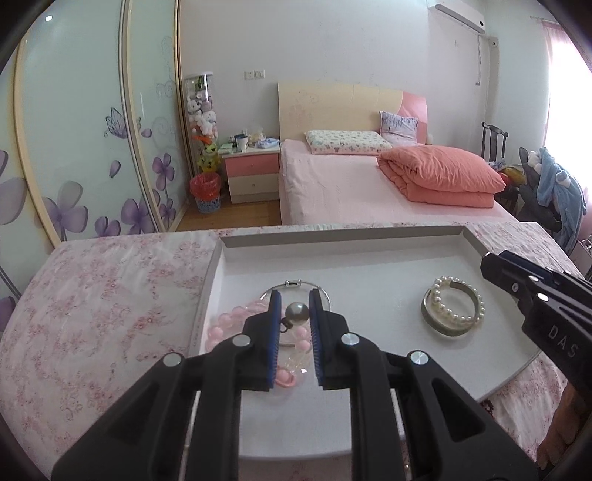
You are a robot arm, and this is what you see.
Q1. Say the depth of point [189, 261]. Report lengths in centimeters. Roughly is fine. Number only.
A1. 26

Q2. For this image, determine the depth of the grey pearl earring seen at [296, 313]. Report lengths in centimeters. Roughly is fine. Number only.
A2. 11

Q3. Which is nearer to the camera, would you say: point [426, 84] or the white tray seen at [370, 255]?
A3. white tray seen at [370, 255]

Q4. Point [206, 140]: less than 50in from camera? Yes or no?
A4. no

